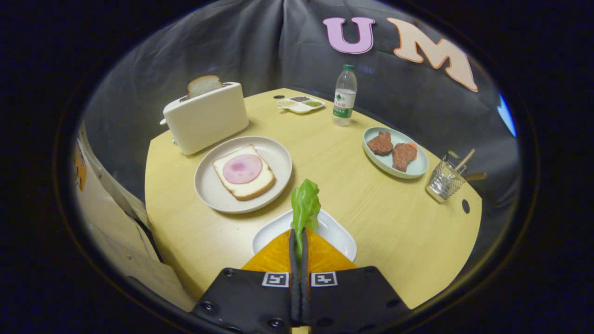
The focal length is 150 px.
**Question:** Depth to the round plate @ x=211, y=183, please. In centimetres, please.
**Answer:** 27.4 centimetres

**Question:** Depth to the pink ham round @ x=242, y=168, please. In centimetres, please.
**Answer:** 28.5 centimetres

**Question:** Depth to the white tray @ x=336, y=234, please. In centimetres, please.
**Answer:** 22.8 centimetres

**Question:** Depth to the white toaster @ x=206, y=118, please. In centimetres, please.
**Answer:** 29.6 centimetres

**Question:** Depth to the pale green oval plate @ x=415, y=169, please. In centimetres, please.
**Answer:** 31.6 centimetres

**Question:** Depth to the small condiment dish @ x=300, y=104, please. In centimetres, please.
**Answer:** 52.2 centimetres

